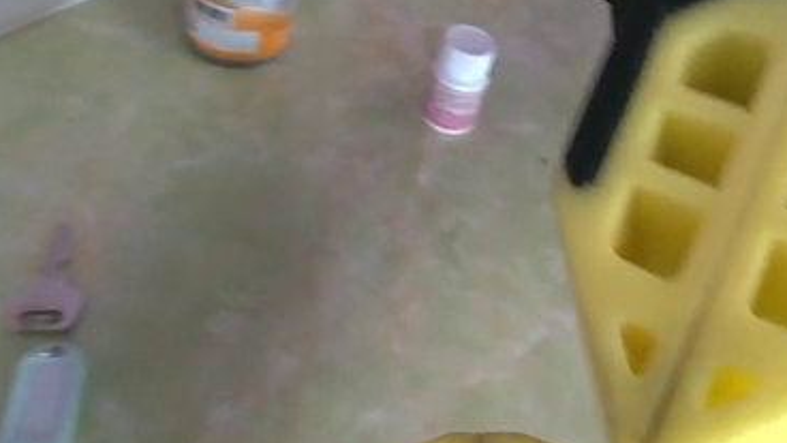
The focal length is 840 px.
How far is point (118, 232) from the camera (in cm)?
34.0
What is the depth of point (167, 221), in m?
0.350
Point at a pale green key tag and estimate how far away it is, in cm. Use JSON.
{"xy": [37, 429], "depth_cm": 27.4}
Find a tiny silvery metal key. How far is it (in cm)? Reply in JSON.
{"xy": [48, 309], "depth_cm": 30.5}
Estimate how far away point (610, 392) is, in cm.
10.5
